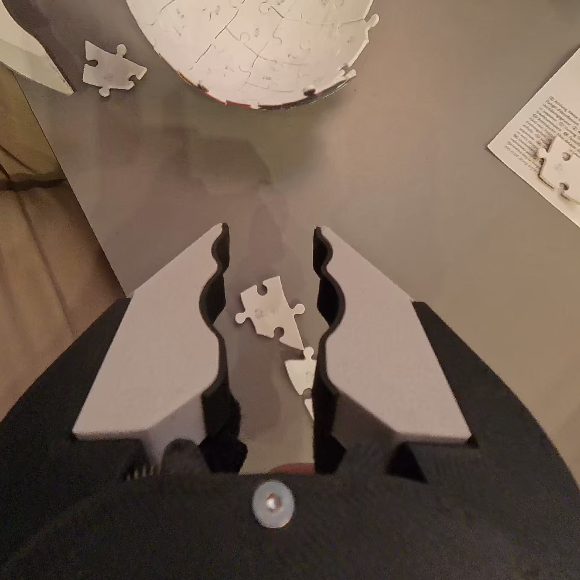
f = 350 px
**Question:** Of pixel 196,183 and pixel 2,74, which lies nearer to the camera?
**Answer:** pixel 196,183

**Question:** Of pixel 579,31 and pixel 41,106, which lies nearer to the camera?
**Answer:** pixel 41,106

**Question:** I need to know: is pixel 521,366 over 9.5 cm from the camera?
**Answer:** yes

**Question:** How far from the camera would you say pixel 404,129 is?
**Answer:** 20.7 cm

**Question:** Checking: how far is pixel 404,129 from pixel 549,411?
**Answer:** 17.3 cm

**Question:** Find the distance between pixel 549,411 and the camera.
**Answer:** 19.8 cm

